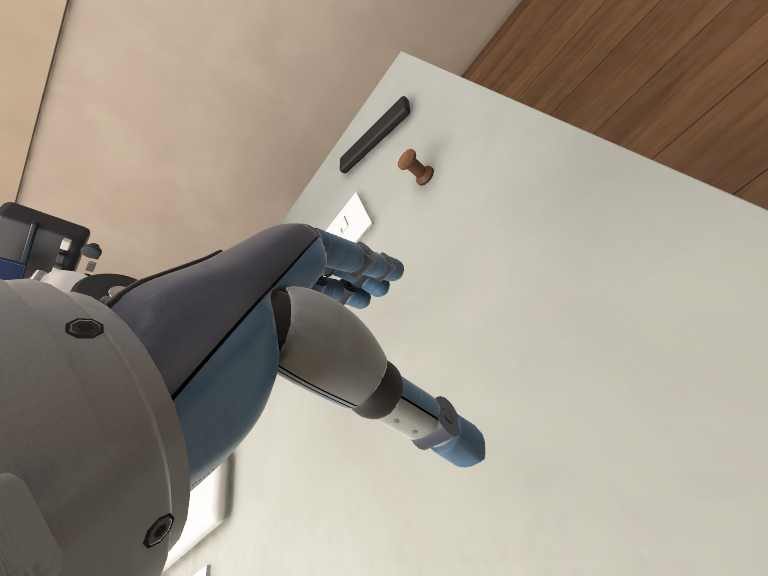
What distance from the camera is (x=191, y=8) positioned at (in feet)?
4.38

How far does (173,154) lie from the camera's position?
5.499 feet

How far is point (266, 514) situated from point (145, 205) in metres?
1.94

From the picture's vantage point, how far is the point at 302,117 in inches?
68.50

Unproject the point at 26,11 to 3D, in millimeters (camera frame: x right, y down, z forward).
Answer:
(-1386, -1072, 1200)

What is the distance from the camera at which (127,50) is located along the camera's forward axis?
4.475 feet

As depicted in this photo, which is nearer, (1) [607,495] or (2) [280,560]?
(1) [607,495]

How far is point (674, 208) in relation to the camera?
0.27 metres

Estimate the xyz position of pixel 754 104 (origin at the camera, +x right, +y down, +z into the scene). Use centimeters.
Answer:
(99.8, -49.4, 83.4)

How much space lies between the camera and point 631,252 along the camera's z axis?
0.919ft

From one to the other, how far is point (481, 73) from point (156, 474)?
2.14 m

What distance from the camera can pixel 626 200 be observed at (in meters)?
0.30

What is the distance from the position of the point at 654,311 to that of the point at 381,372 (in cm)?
27.7

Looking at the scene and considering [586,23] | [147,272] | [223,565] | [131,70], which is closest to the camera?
[223,565]

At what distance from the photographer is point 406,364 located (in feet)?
1.40

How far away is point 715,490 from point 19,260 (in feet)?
3.98

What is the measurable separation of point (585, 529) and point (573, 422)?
7.7 centimetres

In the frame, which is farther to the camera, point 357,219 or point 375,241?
point 357,219

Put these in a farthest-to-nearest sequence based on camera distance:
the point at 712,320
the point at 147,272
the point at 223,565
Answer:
1. the point at 147,272
2. the point at 223,565
3. the point at 712,320

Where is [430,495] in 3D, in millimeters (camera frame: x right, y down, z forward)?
(51, 227, 339)

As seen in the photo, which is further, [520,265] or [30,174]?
[30,174]

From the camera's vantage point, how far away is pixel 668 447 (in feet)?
0.73

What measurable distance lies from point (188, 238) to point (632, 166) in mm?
2292
